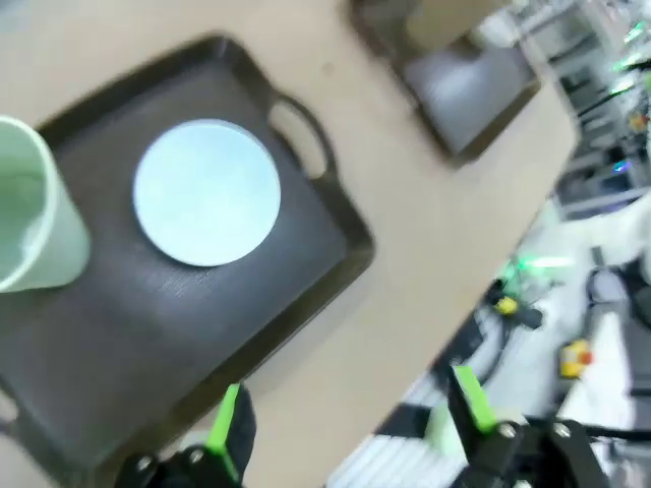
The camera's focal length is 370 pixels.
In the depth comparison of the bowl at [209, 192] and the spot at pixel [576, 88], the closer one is the bowl at [209, 192].
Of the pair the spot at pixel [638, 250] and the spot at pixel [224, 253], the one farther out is the spot at pixel [638, 250].
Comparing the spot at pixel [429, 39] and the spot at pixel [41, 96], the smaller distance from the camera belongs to the spot at pixel [41, 96].
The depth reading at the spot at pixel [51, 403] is 24cm.
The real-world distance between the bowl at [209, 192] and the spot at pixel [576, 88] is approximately 243cm.
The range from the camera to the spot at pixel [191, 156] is 27cm.
